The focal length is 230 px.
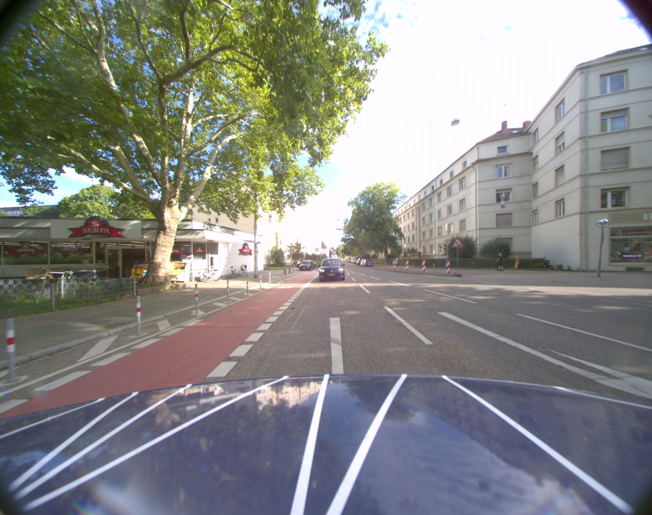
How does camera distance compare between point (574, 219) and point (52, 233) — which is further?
point (574, 219)

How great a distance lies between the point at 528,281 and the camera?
13907 mm

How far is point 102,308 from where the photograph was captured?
830 cm

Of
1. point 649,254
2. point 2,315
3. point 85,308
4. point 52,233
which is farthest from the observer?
point 649,254

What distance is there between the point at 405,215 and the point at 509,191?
33785mm

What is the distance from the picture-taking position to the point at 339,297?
32.7 feet

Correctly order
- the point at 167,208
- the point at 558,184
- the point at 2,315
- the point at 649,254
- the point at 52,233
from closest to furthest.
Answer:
the point at 2,315
the point at 167,208
the point at 52,233
the point at 649,254
the point at 558,184

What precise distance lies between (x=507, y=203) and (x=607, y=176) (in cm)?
987

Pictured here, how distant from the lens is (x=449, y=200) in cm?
3671

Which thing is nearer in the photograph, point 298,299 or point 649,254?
point 298,299

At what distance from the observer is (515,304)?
764 centimetres

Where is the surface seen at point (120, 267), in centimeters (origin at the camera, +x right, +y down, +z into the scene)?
(-1636, 62, 1813)

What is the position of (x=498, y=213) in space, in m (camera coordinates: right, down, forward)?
(21.02, -5.72, 28.16)

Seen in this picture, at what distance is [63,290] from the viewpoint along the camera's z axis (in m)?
9.35

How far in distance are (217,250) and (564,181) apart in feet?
102

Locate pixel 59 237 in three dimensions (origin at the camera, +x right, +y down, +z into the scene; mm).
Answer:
(-14586, -1231, 12458)

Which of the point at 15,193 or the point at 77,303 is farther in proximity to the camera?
the point at 15,193

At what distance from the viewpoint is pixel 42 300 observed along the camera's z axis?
8202 millimetres

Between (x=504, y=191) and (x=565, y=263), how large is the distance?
11491 mm

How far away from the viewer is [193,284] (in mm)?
15547

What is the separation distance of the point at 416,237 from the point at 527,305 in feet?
156

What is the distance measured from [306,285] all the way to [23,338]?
1114 centimetres

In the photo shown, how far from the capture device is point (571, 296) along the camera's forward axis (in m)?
8.76
